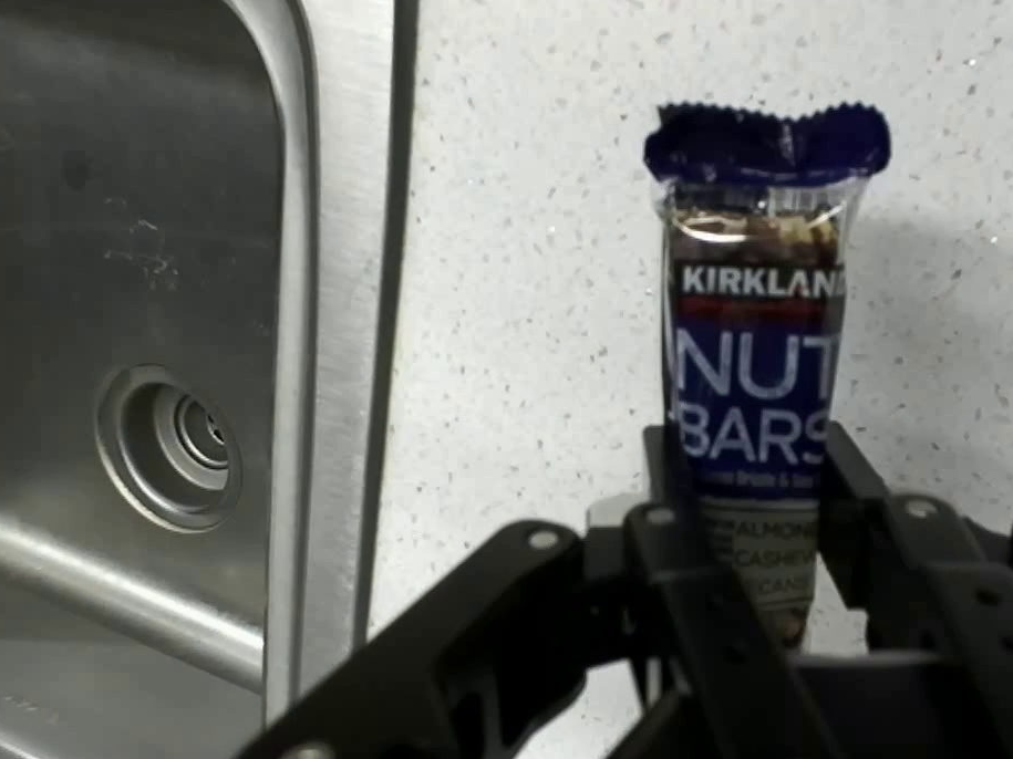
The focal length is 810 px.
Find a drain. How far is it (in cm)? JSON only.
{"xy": [169, 451], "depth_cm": 51.8}
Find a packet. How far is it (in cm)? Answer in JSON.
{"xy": [760, 175], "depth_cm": 14.7}
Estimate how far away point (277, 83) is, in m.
0.255
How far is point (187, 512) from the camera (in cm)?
51.6
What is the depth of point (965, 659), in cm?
8.7
